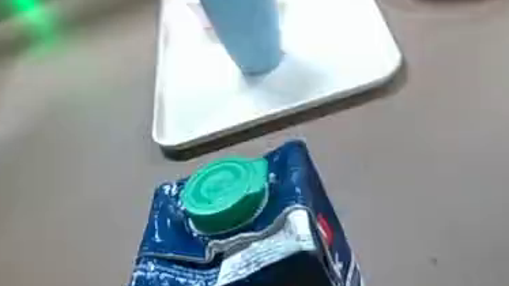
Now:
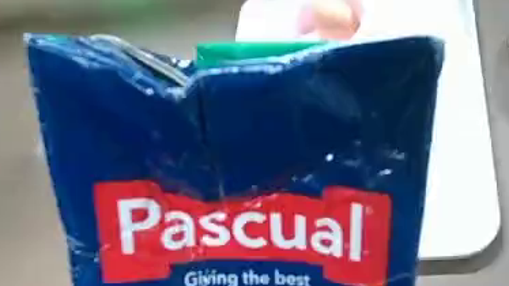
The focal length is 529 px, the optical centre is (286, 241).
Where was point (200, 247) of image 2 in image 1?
moved
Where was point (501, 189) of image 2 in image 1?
[398, 45]
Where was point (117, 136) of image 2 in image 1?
moved
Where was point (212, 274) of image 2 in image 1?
moved
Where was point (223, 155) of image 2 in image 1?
moved
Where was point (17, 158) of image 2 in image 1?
out of view
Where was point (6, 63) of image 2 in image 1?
out of view
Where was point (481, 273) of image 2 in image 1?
[394, 94]
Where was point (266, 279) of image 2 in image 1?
moved
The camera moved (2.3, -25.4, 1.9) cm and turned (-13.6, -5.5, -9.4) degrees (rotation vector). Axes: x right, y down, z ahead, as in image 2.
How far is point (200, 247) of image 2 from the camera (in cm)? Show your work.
Match in image 1: it moved, so can't triangulate
Depth by eye ≈ 8.1 cm
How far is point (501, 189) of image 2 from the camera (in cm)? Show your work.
Match in image 1: (398, 45)
Lens distortion: small
Corrected for the turn = (398, 45) rotated by (13.6, 5.5, 9.4) degrees = (518, -93)
Shift in y = -93 − 189 = -282 px
Pixels from centre = -93 − 241 = -334 px
Depth = (focal length × move down − pixels from centre × move ahead) ÷ shift = (529 × (-25.4) − (-334) × 1.9) ÷ (-282) = (-13436.6 − (-634.6)) ÷ (-282) = -12802 ÷ (-282) = 45.4 cm
